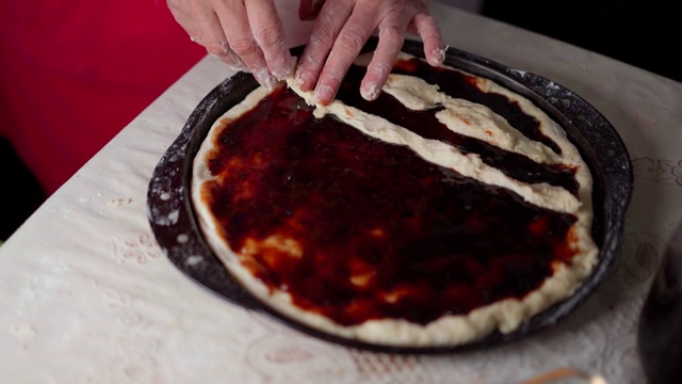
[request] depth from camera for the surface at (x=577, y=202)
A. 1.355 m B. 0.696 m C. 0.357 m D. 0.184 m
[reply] B.
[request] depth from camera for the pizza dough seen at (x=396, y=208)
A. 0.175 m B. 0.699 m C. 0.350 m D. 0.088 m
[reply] B.
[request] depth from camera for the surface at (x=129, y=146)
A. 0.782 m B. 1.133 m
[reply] A.
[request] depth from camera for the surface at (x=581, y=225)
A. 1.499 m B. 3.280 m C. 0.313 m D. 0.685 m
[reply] D.
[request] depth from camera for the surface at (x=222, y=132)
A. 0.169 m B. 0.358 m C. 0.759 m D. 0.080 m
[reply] C.
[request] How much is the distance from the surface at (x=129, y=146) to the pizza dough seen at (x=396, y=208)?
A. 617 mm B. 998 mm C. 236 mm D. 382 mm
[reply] C.
